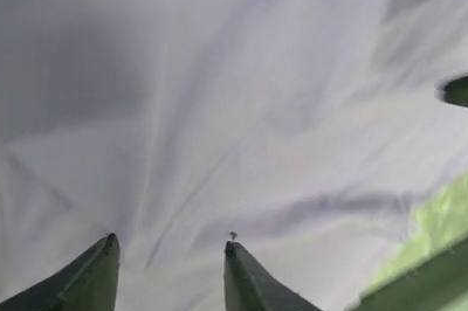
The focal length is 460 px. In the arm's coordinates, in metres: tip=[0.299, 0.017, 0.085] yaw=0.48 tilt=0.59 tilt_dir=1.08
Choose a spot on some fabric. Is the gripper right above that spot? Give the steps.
Fabric: pixel (176, 81)
Spot straight below the gripper: (95, 153)
Error right in the picture ≈ 0.041 m
Error up in the picture ≈ 0.027 m
Picture right, in the arm's axes = (cos(yaw), sin(yaw)) = (cos(0.48), sin(0.48)) = (0.887, 0.462)
Picture up, in the arm's axes = (-sin(yaw), cos(yaw)) = (-0.462, 0.887)
Move = error right × picture right + error up × picture up = 0.041 × (0.887, 0.462) + 0.027 × (-0.462, 0.887) = (0.024, 0.043) m
Goal = tip + move = (0.299, 0.017) + (0.024, 0.043) = (0.323, 0.060) m
Distance to move = √(0.024² + 0.043²) = 0.049 m
Lined up (within 0.02 m)? 0.049 ≥ 0.02, so no
